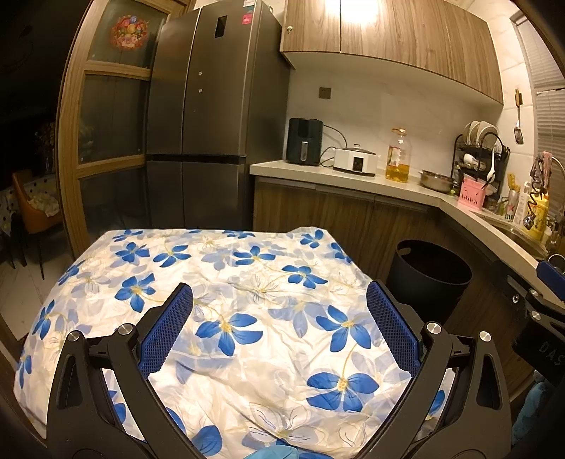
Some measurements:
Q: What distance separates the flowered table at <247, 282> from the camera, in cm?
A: 41.9 cm
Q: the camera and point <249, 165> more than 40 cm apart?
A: yes
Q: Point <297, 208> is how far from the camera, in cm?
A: 109.8 cm
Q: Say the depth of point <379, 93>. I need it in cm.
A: 121.2 cm
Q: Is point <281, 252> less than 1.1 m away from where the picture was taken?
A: yes
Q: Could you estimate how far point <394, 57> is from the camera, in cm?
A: 82.0 cm
